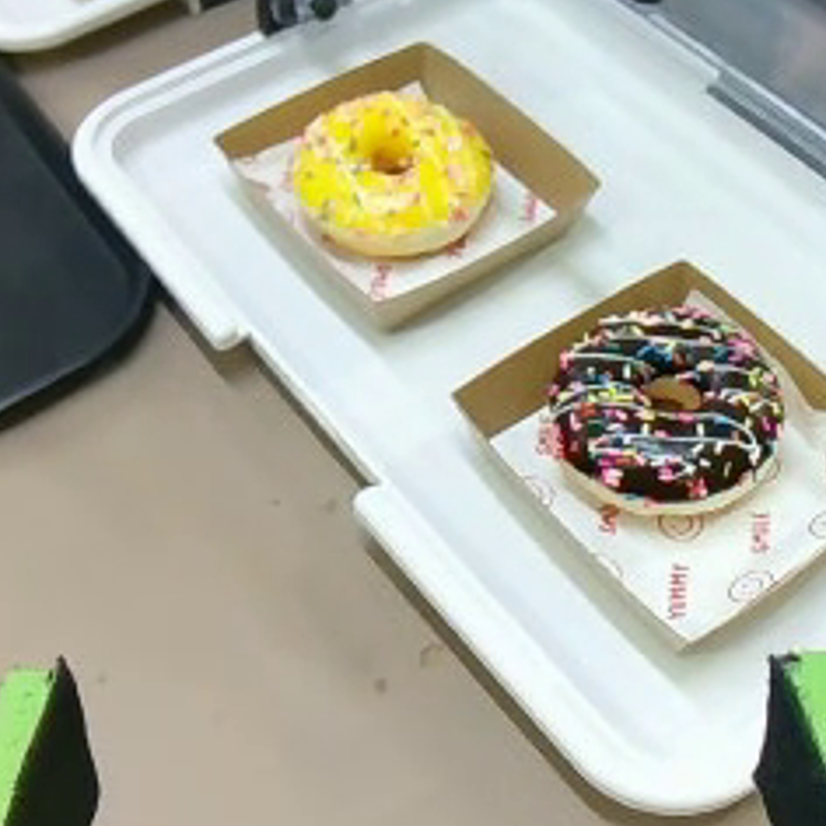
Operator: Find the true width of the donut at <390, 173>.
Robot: About 0.092 m, judging by the image.
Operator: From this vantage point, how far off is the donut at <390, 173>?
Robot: The depth is 0.604 m.
